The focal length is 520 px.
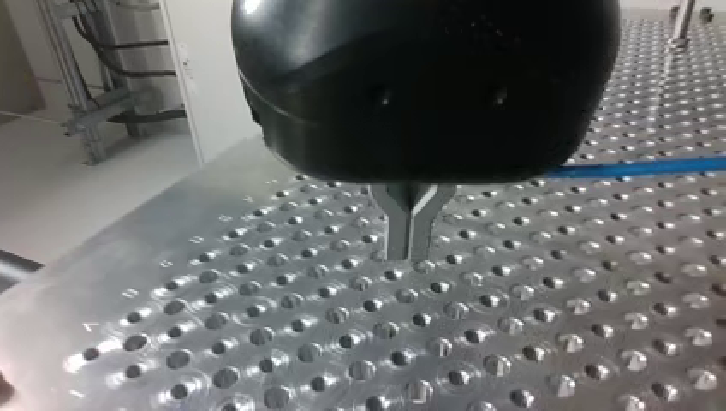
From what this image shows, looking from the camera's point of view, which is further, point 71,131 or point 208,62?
point 71,131

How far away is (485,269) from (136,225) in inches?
6.61

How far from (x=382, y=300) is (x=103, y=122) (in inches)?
78.85

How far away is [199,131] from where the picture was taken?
67.58 inches

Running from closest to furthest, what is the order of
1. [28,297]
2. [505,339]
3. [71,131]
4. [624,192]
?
[505,339] < [28,297] < [624,192] < [71,131]

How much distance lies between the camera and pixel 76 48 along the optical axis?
5.984ft

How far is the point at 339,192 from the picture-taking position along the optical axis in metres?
0.28

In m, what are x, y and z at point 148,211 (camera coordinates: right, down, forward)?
(-0.112, -0.003, 0.267)

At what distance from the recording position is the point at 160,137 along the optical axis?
204.9 cm

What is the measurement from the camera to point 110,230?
25.3 cm

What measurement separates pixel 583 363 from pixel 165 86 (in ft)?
6.73

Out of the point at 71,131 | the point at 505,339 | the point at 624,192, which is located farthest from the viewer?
the point at 71,131

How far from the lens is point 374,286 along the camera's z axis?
0.691ft

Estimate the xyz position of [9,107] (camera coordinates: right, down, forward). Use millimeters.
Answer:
(-1545, -476, 2250)

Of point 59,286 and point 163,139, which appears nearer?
point 59,286

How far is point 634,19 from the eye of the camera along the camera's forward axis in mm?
568

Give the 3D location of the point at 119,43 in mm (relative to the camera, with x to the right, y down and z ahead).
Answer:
(-901, -630, 1898)

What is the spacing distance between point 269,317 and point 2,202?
1.85 meters

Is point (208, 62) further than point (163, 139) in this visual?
No

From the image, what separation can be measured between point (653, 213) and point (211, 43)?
1.48m

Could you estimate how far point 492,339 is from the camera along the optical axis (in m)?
0.18

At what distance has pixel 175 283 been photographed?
21.7cm

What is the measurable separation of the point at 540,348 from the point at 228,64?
150.2cm
